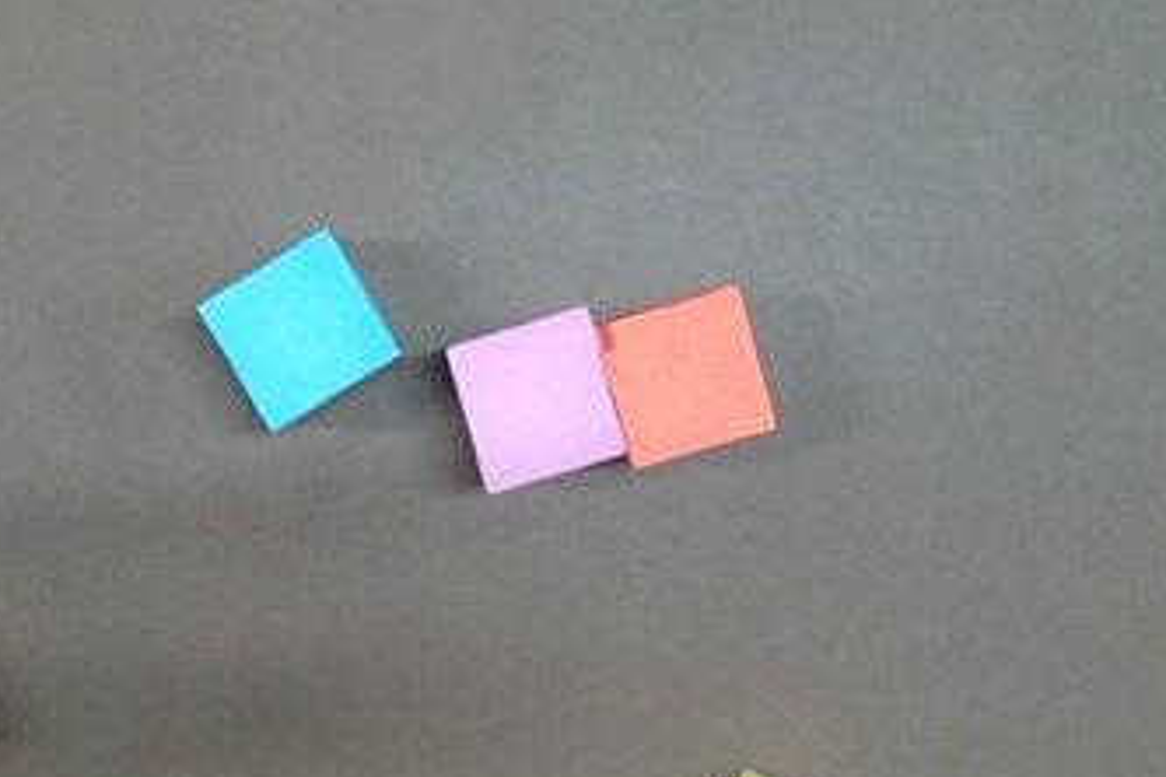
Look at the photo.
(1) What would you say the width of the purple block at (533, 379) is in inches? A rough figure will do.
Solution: approx. 2 inches
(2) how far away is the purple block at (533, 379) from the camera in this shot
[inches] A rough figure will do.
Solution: approx. 21 inches
